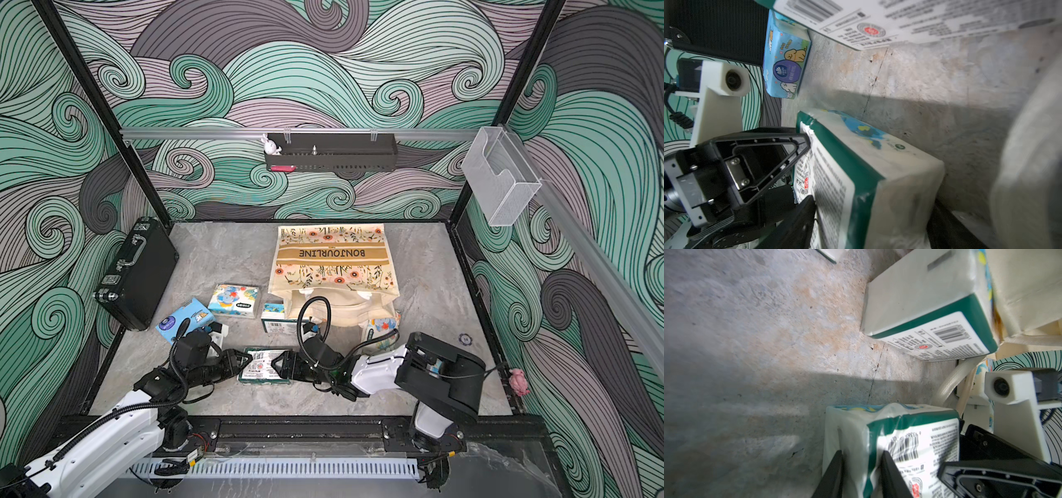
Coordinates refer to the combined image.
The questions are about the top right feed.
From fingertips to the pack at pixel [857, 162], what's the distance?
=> About 39 millimetres.
